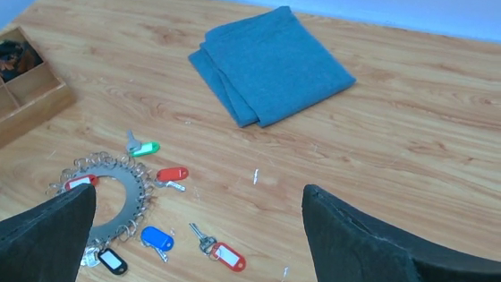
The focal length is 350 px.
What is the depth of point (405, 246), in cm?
8.1
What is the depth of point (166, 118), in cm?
60.6
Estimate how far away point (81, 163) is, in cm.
57.1
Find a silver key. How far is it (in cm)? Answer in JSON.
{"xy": [134, 145], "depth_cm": 57.7}
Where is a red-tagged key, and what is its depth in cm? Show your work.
Position in the image: (221, 252)
Endpoints: (213, 247), (244, 266)
Span in pixels = √((244 - 213)² + (266 - 247)²) = 36 px
Physical span ≈ 4.7 cm
Depth = focal length × physical span / span in pixels = 350 × 4.7 / 36 = 45.7 cm
